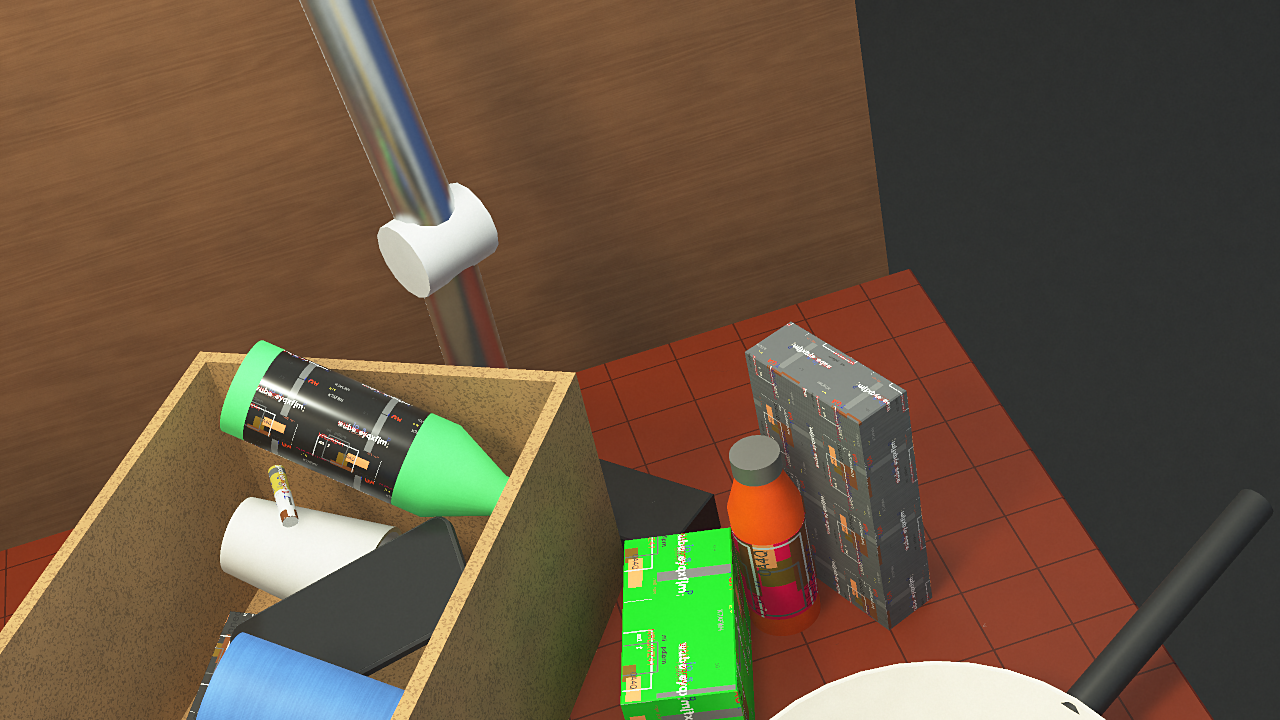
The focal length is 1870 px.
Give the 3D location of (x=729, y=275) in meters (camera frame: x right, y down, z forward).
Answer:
(0.071, -0.067, 1.494)

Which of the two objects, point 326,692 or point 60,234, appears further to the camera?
point 60,234

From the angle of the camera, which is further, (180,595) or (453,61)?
(453,61)

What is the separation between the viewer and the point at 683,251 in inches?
57.82

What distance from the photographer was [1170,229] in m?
2.723

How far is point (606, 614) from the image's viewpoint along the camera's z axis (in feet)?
3.884

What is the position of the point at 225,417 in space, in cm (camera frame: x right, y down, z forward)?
(-24.4, 3.4, 110.1)

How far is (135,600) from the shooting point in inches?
44.60

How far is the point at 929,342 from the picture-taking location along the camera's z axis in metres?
1.343

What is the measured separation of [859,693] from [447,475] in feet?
0.879

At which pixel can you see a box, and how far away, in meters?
[846,469], 1.075 meters

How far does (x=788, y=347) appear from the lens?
1096 mm

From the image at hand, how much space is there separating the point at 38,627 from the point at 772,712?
0.424m

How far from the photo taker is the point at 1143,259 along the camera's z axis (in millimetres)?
2681

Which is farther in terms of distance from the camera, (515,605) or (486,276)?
(486,276)

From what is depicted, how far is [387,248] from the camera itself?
4.044ft

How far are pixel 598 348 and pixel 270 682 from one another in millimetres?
579

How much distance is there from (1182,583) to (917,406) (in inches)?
11.33
